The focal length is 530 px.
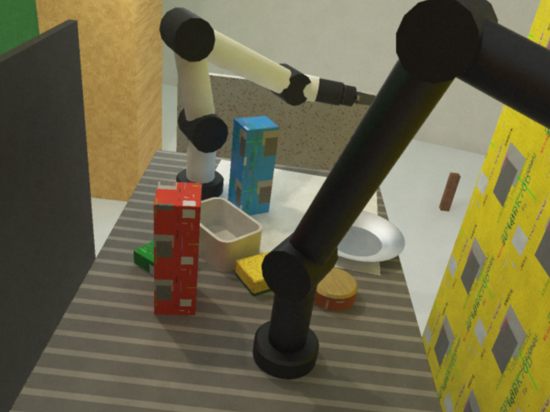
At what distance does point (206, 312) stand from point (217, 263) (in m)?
0.115

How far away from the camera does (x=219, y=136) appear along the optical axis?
110.0 cm

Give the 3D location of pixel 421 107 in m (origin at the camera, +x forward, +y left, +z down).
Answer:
(0.519, -0.143, -0.096)

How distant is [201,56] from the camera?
0.995 metres

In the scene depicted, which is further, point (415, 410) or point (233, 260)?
point (233, 260)

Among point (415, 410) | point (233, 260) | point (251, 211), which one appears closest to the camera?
point (415, 410)

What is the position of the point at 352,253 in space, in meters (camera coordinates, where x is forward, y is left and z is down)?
(1.040, -0.153, 0.094)

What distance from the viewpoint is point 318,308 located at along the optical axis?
0.894m

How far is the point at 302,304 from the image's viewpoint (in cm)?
70.5

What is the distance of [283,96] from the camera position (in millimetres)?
1287

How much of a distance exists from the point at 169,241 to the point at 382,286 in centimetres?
41.4

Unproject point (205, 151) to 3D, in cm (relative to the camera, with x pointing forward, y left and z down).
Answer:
(110.3, 14.5, -11.3)

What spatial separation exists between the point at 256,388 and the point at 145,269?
0.317 meters

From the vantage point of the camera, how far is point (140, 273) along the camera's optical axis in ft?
3.016

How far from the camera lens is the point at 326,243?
64.1cm

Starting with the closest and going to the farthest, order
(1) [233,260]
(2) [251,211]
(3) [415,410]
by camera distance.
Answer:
(3) [415,410] < (1) [233,260] < (2) [251,211]

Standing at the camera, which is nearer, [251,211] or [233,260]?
[233,260]

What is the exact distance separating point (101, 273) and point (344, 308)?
16.64 inches

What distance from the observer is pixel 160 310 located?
0.831m

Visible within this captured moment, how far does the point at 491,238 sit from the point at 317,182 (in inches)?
17.02

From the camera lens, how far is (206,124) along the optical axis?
1072 millimetres

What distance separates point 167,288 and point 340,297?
0.284m
